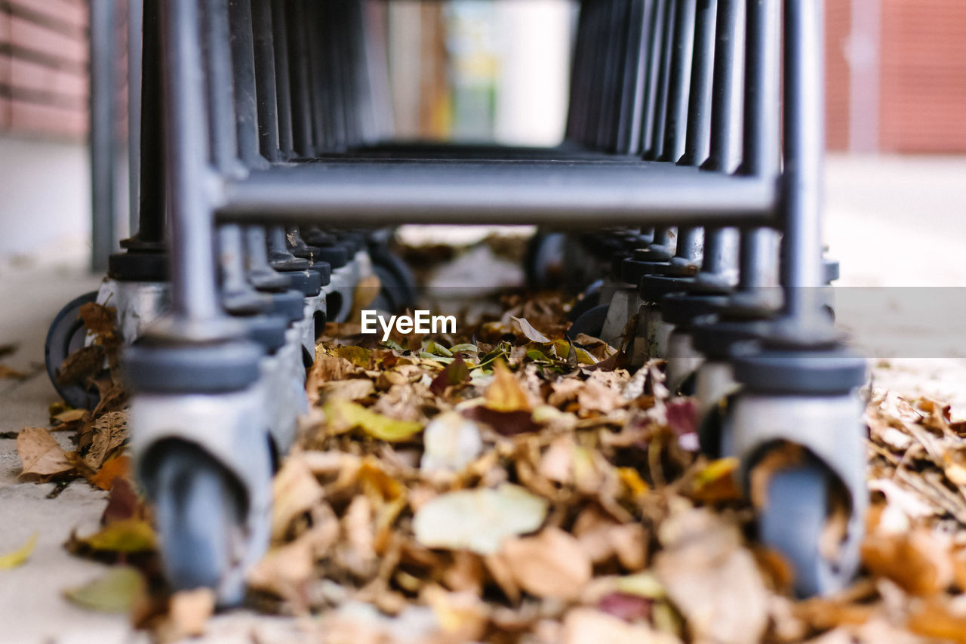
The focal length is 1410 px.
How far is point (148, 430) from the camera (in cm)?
90.6
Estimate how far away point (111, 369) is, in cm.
136.2
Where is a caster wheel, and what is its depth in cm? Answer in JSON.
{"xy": [197, 521], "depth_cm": 91.3}
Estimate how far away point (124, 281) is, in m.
1.309
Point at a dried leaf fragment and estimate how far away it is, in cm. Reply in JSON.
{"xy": [369, 422], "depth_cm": 106.3}
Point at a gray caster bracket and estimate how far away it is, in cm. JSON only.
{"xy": [818, 465], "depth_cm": 93.2}
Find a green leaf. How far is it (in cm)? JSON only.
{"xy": [478, 517], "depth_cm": 96.1}
